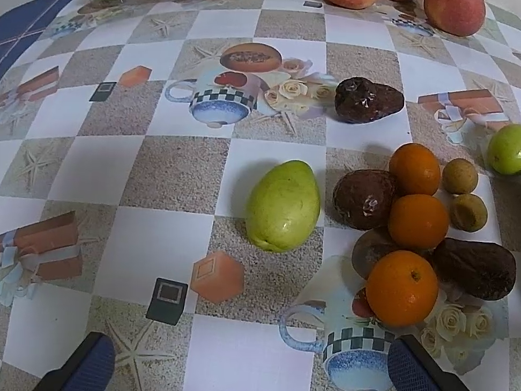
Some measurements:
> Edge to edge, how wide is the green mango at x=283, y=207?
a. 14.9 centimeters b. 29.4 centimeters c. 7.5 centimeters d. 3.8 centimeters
d
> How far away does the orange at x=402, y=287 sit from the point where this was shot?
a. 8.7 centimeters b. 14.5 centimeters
b
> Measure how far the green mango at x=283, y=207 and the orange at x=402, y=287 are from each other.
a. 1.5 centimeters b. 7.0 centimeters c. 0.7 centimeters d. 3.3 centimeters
b
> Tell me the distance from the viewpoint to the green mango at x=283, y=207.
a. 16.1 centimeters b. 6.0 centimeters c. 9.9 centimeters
a
